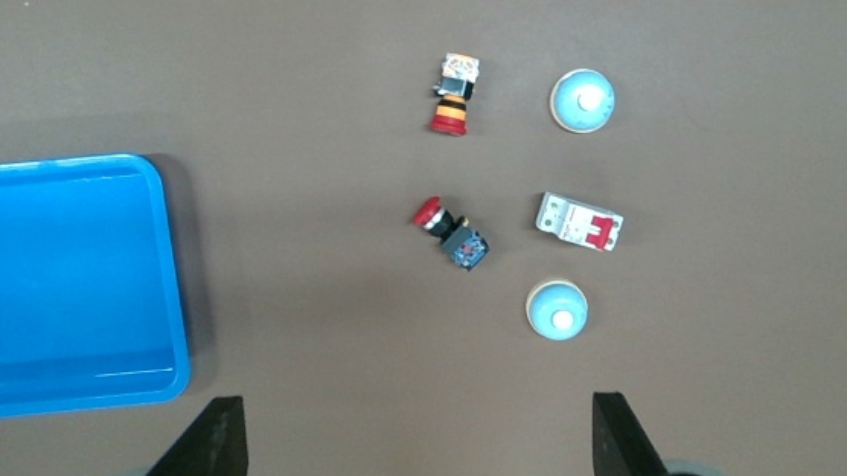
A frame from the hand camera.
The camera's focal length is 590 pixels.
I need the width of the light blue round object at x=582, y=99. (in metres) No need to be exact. 0.06
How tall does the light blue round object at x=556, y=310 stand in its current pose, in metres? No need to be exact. 0.04
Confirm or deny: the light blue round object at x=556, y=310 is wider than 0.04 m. yes
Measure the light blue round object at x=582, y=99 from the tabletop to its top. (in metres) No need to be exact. 0.04
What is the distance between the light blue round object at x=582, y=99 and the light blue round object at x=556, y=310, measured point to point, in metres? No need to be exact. 0.21
